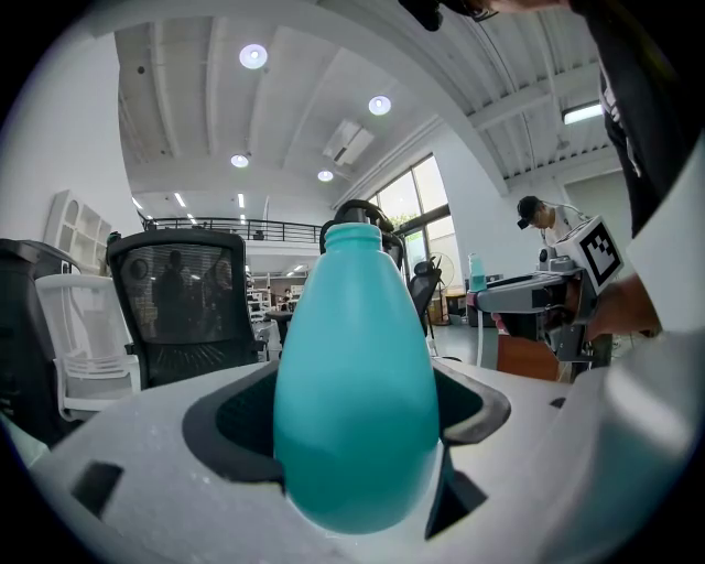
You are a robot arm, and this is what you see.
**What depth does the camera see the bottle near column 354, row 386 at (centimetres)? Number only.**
6

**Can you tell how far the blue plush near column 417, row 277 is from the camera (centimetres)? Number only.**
not in frame

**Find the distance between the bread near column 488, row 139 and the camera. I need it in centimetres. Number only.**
not found

